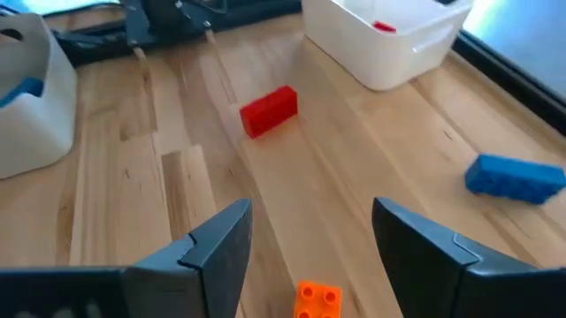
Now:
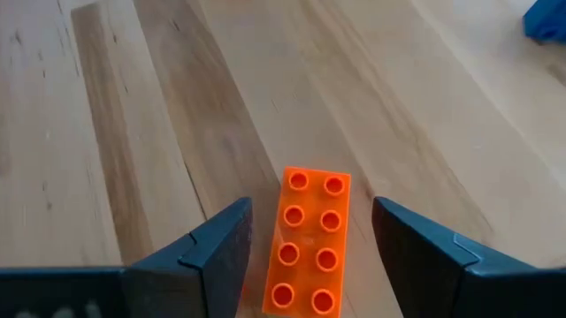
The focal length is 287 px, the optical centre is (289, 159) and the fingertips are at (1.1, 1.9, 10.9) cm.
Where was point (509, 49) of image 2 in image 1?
[453, 195]
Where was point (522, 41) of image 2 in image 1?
[464, 191]
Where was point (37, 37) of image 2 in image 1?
[139, 173]
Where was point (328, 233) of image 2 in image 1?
out of view
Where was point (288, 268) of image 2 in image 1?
out of view
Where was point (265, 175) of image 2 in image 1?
[285, 282]
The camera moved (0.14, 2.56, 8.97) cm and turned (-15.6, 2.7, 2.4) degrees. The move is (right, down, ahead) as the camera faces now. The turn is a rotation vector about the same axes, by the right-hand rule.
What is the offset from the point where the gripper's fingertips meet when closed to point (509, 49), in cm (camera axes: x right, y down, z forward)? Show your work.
In image 1: (453, 195)
Lens distortion: small
Without the rotation = (453, 195) rotated by (15.6, -2.7, -2.4) degrees = (436, 110)
Shift in x = 436 - 509 = -73 px
Pixels from centre = 436 - 289 = 147 px
Depth = (focal length · move right - pixels from centre · move ahead) / shift = (287 · 0.14 - 147 · 8.97) / (-73) = (40.18 - 1318.59) / (-73) = -1278.41 / (-73) = 17.5 cm
Right of the camera ≈ 13.6 cm
Down from the camera ≈ -6.9 cm
Offset = (right, down, depth) - fingertips = (13.6, -6.9, 17.5) - (1.1, 1.9, 10.9) = (12.5, -8.8, 6.6) cm
Between the fingers? no
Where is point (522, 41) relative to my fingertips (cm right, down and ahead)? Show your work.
In image 1: (464, 191)
Lens distortion: small
Without the rotation = (464, 191) rotated by (15.6, -2.7, -2.4) degrees = (447, 106)
Shift in x = 447 - 522 = -75 px
Pixels from centre = 447 - 289 = 158 px
Depth = (focal length · move right - pixels from centre · move ahead) / shift = (287 · 0.14 - 158 · 8.97) / (-75) = (40.18 - 1417.26) / (-75) = -1377.08 / (-75) = 18.4 cm
Right of the camera ≈ 15.1 cm
Down from the camera ≈ -7.8 cm
Offset = (right, down, depth) - fingertips = (15.1, -7.8, 18.4) - (1.1, 1.9, 10.9) = (14.0, -9.7, 7.5) cm
Between the fingers? no
